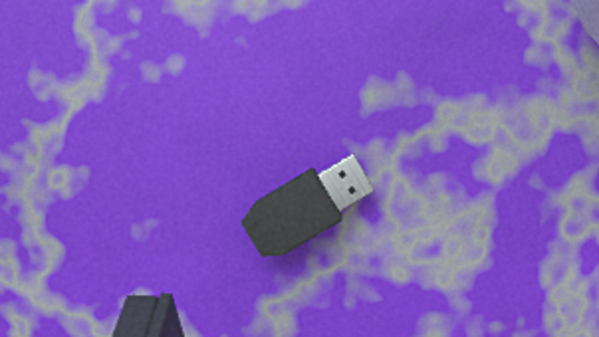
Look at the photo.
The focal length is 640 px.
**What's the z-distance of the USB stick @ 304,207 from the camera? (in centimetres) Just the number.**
17.8

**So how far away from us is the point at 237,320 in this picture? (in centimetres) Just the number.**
19.3

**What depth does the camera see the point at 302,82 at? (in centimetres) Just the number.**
18.6

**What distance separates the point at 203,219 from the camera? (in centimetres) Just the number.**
19.1

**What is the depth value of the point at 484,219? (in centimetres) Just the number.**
18.6

